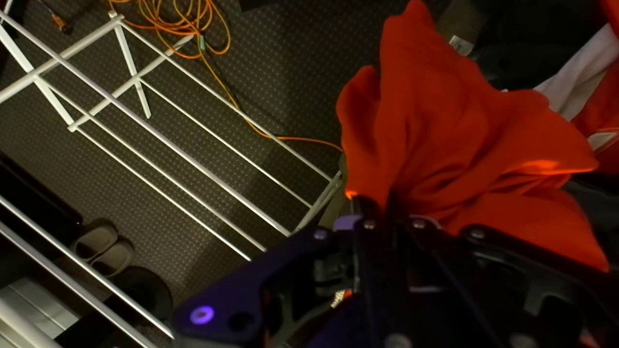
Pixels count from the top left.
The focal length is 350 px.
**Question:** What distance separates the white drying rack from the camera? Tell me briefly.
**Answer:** Its depth is about 138.3 centimeters.

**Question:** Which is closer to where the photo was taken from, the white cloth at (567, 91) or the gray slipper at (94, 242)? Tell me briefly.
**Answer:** The white cloth is closest.

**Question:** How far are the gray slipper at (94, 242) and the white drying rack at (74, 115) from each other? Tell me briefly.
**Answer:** Just about 53.8 centimeters.

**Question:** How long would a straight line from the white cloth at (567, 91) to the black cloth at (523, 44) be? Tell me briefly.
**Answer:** Roughly 9.6 centimeters.

